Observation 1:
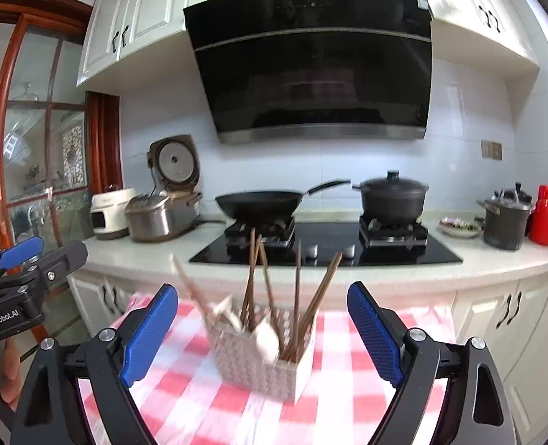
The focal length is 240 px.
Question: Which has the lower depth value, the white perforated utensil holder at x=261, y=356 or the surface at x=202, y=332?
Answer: The white perforated utensil holder at x=261, y=356

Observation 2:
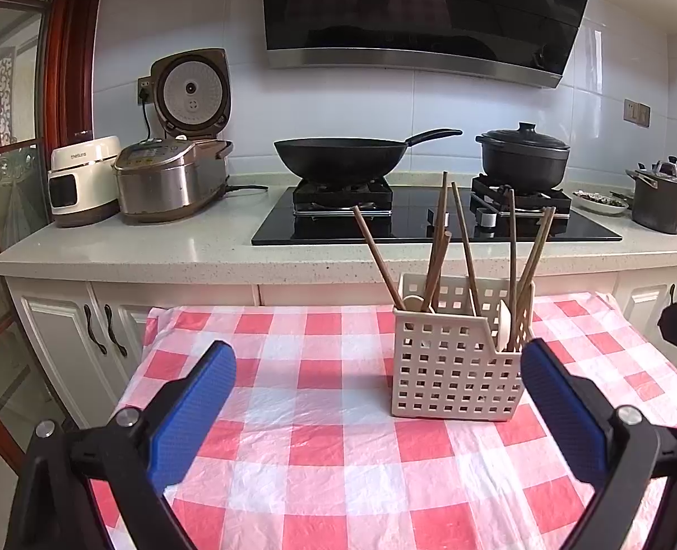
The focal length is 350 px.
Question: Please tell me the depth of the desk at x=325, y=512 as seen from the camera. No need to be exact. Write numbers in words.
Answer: Twenty-six centimetres

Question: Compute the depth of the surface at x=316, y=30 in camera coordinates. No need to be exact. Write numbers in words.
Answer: Seventy-five centimetres

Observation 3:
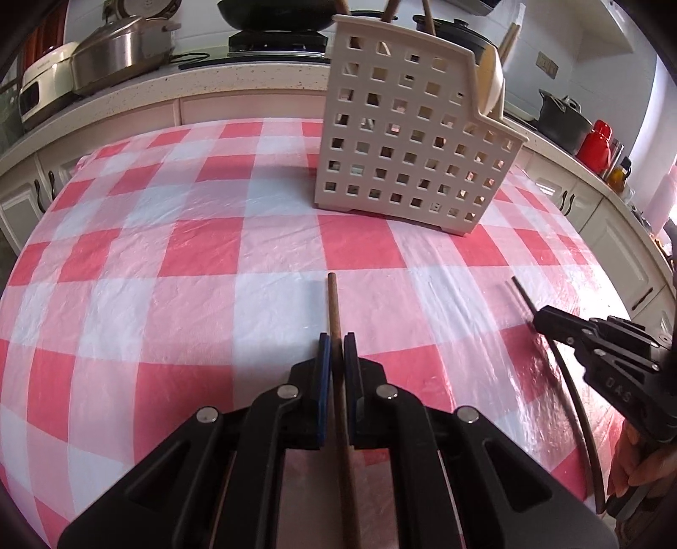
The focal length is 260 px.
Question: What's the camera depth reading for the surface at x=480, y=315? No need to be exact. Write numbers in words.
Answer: Sixteen centimetres

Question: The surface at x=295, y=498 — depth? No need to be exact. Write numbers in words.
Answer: Eight centimetres

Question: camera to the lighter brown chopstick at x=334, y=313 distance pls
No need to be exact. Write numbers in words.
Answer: Fourteen centimetres

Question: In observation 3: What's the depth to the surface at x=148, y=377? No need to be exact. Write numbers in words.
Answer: Ten centimetres

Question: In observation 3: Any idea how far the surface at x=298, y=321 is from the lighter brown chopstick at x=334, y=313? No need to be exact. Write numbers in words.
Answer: Two centimetres

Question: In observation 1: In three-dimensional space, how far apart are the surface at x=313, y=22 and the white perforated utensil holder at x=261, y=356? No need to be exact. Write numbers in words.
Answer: Ninety-three centimetres

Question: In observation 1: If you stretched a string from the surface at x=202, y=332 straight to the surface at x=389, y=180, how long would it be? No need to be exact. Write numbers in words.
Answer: Sixty-nine centimetres

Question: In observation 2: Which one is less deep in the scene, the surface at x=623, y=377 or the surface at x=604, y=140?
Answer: The surface at x=623, y=377

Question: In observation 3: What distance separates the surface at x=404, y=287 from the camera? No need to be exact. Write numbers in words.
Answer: Seventeen centimetres

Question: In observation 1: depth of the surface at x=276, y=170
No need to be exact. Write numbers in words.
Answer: One hundred seven centimetres

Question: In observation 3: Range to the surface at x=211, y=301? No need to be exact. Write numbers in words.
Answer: Fourteen centimetres

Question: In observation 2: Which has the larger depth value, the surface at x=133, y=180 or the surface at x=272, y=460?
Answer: The surface at x=133, y=180

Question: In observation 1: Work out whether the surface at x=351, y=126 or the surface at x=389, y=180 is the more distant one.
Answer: The surface at x=351, y=126

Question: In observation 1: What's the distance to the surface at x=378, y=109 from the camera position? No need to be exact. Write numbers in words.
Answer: Seventy-eight centimetres

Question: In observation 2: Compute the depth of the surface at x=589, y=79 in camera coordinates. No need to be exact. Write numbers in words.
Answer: Eighty-six centimetres

